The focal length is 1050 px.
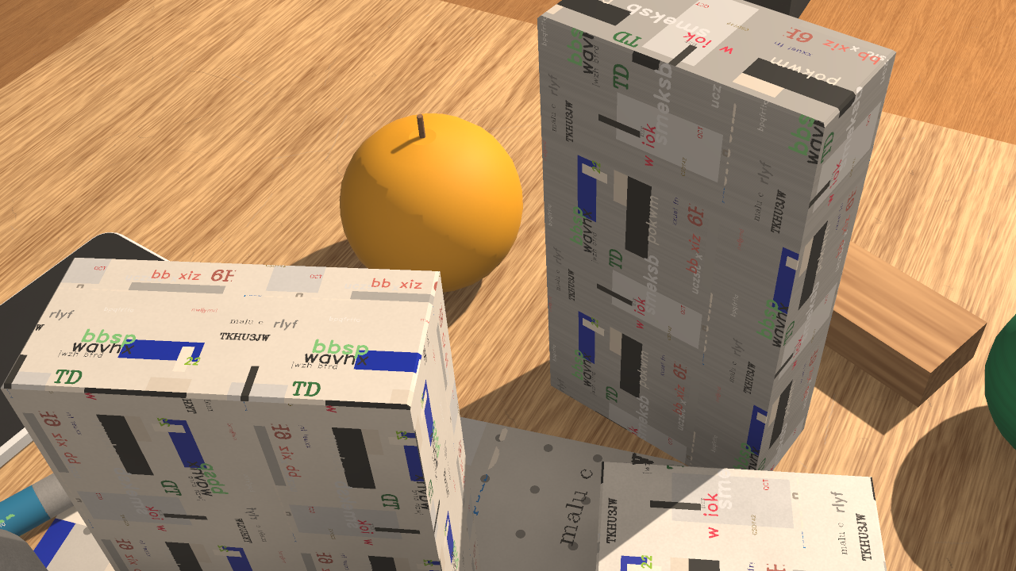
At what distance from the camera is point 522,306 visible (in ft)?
1.485

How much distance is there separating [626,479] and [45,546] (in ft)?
0.695

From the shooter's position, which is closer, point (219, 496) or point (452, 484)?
point (219, 496)

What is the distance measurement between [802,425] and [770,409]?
0.191 ft

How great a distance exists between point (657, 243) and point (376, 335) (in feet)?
0.416

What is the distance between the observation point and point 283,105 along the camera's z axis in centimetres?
56.7

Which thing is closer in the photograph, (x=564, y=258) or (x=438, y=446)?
(x=438, y=446)

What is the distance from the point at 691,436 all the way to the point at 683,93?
0.143m

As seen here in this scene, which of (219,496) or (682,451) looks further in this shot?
(682,451)

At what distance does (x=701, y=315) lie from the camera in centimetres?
33.3

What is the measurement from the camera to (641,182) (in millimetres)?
314

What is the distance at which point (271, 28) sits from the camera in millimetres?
622

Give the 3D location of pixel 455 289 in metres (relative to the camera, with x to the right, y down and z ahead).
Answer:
(-0.022, 0.002, 0.440)

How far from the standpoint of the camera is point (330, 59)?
59.5 cm

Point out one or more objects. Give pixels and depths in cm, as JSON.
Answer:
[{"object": "box", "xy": [699, 213], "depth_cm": 30.6}]

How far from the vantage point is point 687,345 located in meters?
0.347

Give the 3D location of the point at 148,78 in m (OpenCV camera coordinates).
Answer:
(-0.202, -0.116, 0.591)

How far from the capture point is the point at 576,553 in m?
0.367
